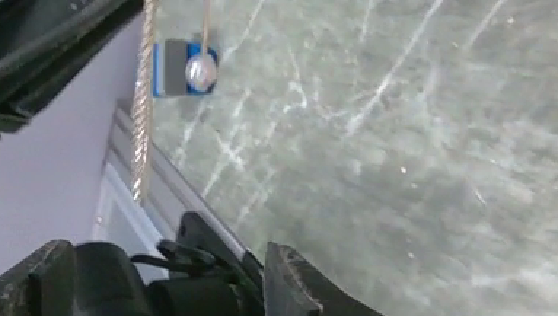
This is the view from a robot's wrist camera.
Estimate the camera's range to the point at 273,140. Measure in cm. Digits only.
43.9
Please report the distance between the lens and the point at 123,187. Measure in cm. Digits only.
63.7
What's the distance to the point at 509,127 from the camera position in cm? Digits only.
29.7
How far from the camera would you say the point at 325,296 is in cm? Digits only.
10.8
Estimate the distance between the camera and the point at 418,181. Measure in cm. Digits only.
33.7
Next, the distance between the point at 123,187 and the point at 418,181. Measure in cm. Digits only.
38.0
Is the point at 491,22 less than 10 cm out from the lens?
No.
